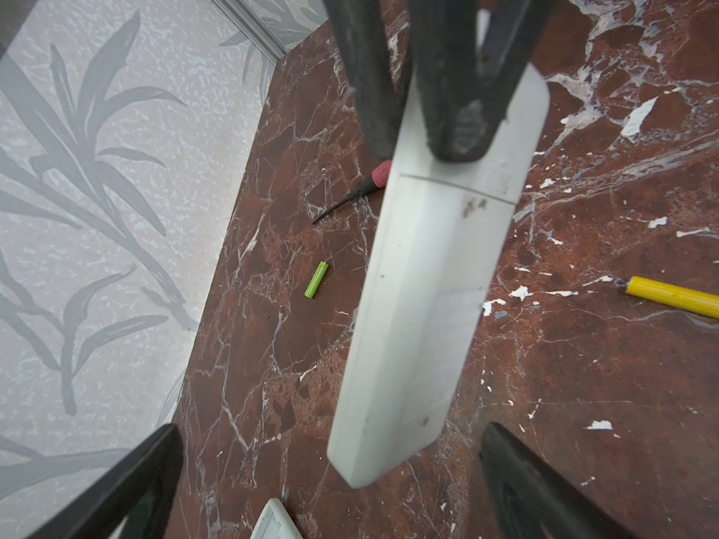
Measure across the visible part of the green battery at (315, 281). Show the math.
Physical span ≈ 4.4 cm
Edges: (307, 297), (325, 262)
Span in pixels = √((325 − 307)² + (297 − 262)²) = 39 px
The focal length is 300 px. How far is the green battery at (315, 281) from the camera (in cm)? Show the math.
Depth = focal length × physical span ÷ span in pixels = 300 × 4.4 ÷ 39 = 33.8 cm
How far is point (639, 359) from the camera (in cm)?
16.9
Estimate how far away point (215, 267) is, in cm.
59.5
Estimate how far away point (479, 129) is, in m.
0.06
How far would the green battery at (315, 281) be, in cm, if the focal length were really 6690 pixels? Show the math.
Depth = focal length × physical span ÷ span in pixels = 6690 × 4.4 ÷ 39 = 754.8 cm
